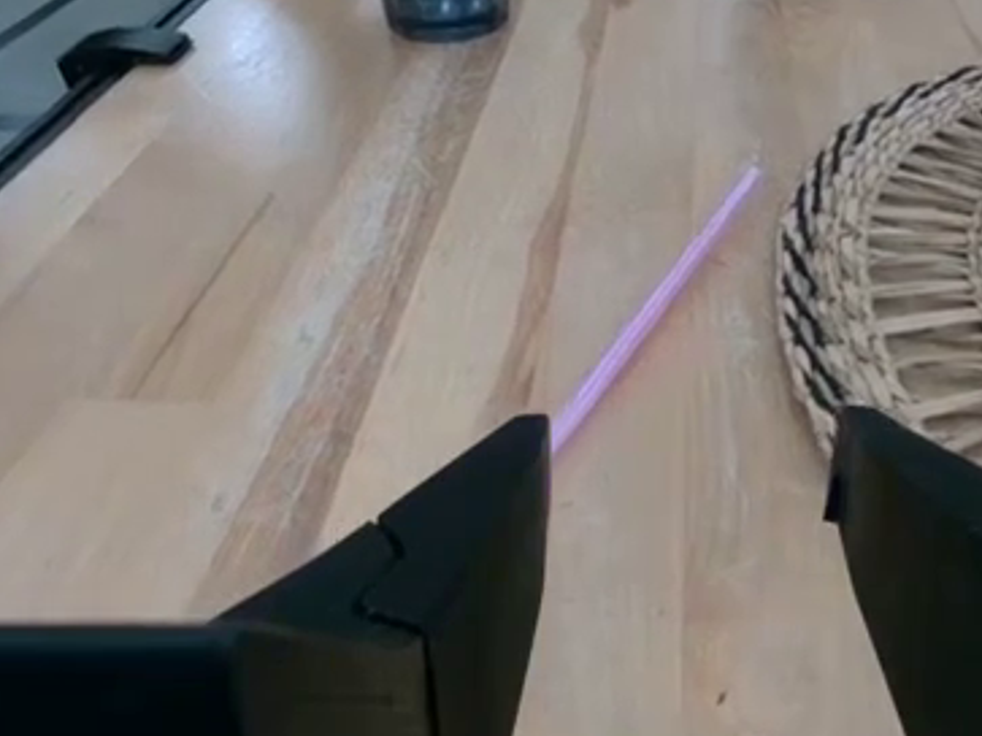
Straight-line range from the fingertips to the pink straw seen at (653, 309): 17.8 cm.
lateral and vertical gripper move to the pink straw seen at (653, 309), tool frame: Right: 0.7 cm; down: 5.0 cm.
